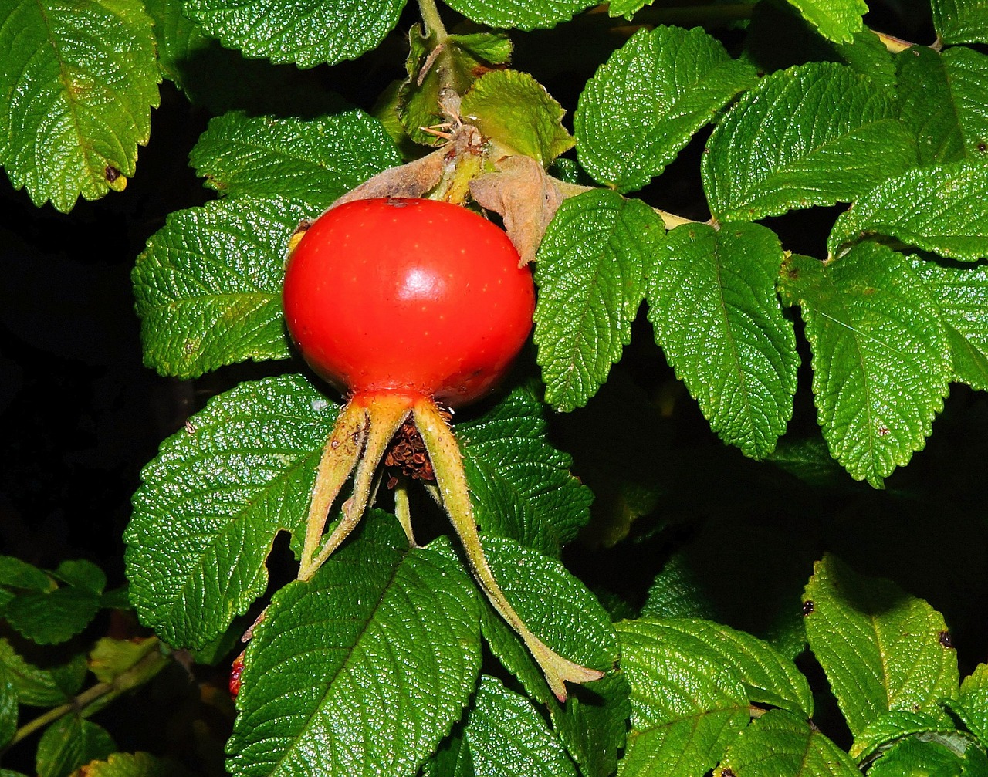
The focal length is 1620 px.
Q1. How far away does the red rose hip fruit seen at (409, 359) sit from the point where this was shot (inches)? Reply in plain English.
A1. About 5.8 inches from the camera.

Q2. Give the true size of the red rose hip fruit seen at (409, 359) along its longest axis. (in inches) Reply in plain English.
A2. Around 1.9 inches, longest side.

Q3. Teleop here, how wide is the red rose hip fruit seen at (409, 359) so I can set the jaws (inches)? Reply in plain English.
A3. Around 0.8 inches across.

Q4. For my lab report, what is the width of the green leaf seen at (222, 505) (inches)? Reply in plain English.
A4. My estimate is 0.7 inches.

